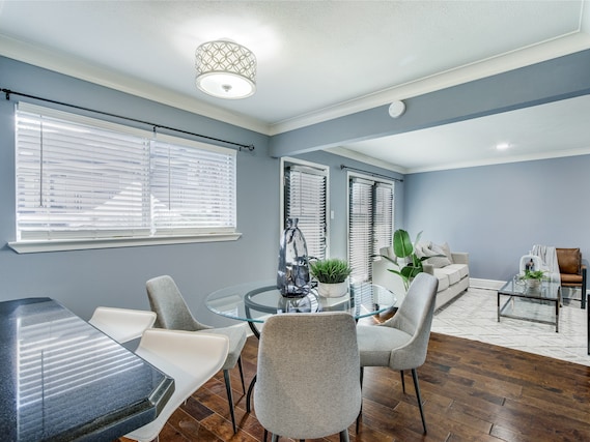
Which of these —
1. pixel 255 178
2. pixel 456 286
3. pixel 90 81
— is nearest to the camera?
pixel 90 81

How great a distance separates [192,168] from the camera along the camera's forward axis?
9.79 ft

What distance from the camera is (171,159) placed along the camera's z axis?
9.29 feet

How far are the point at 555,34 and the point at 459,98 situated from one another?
1.98ft

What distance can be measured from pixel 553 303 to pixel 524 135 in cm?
243

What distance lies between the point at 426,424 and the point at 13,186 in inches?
118

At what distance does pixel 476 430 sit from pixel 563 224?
4754mm

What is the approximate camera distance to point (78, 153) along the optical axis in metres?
2.30

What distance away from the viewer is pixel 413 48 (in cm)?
196

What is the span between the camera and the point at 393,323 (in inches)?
83.9

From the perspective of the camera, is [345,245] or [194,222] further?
[345,245]

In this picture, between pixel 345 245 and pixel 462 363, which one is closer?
pixel 462 363

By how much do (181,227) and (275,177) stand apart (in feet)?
4.33

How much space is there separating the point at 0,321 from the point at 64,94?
1767 millimetres

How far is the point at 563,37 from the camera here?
1797 mm

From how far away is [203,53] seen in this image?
1796 mm

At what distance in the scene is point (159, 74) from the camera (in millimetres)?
2395

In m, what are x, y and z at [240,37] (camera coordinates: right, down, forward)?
(-0.33, -1.13, 1.90)

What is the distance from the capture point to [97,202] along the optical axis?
238 cm

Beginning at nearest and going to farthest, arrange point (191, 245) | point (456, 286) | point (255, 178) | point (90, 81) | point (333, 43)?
point (333, 43) < point (90, 81) < point (191, 245) < point (255, 178) < point (456, 286)

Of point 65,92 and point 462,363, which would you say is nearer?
point 65,92

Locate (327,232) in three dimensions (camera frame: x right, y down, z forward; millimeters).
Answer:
(488, 171, 4574)

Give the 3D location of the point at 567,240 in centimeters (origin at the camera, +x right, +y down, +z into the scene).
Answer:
(449, 32, 487)
